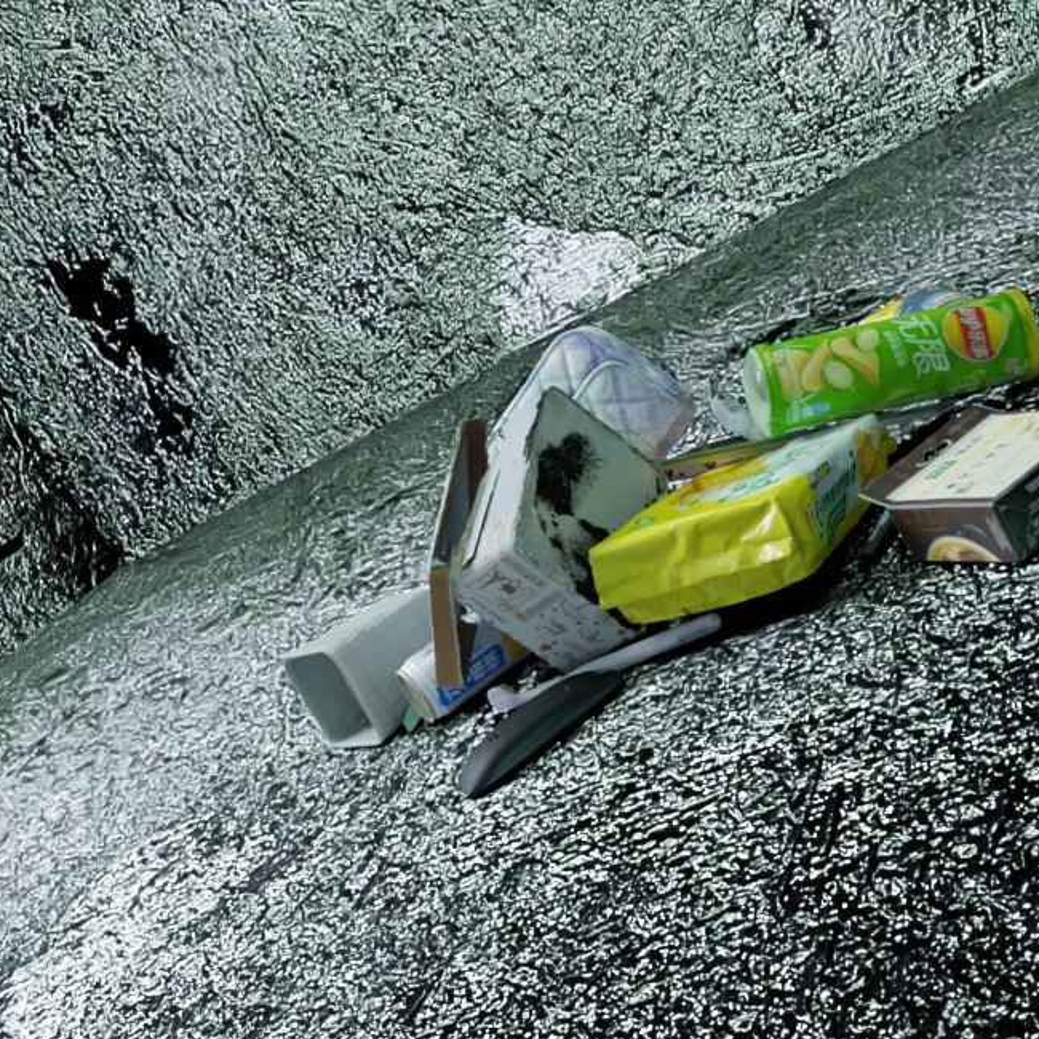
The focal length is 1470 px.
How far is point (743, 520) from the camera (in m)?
1.006
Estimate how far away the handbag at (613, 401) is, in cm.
125.8
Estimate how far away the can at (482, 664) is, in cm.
116.1
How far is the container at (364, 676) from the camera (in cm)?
121.7
